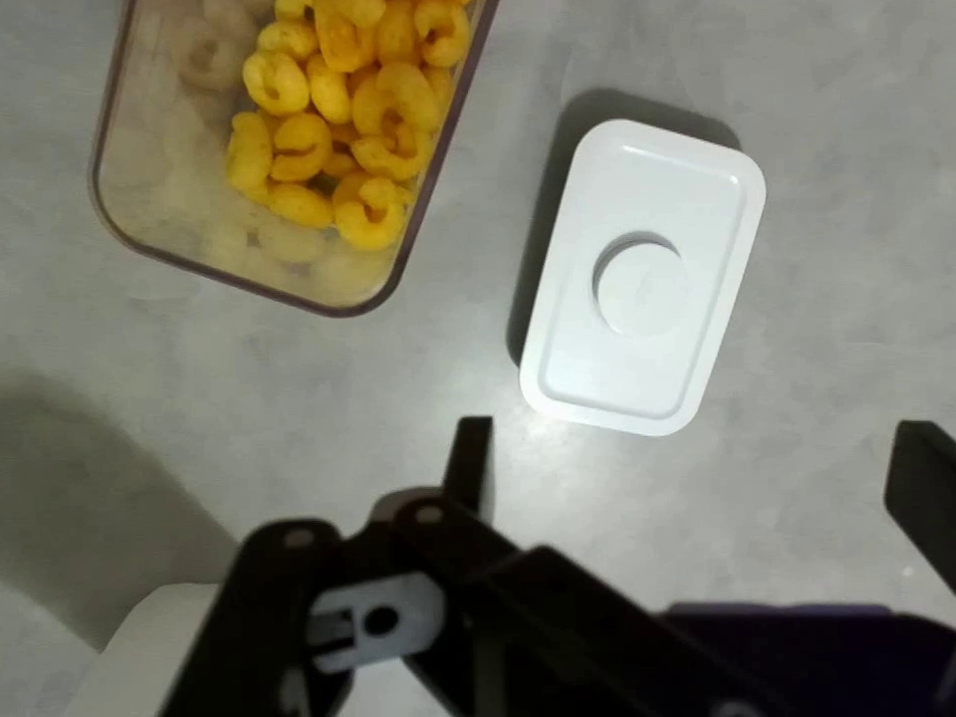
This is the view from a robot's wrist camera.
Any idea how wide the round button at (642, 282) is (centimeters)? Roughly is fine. ~5 cm
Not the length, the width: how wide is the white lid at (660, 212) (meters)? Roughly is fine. ~0.11 m
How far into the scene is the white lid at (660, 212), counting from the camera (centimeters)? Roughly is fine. ~38 cm
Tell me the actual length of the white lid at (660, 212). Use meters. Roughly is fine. ~0.16 m
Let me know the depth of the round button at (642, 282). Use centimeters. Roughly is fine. ~39 cm
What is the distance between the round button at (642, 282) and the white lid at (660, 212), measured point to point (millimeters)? ~37 mm
